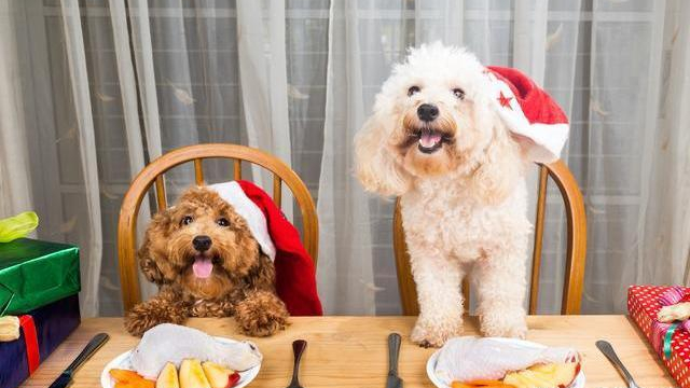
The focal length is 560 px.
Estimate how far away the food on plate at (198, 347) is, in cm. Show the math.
Edges: (130, 357), (257, 348)
Physical size ≈ 17.4 cm
Size in the image = √((257 − 130)² + (357 − 348)²) = 127 px
Depth = focal length × physical size ÷ size in the image = 560 × 17.4 ÷ 127 = 76.7 cm
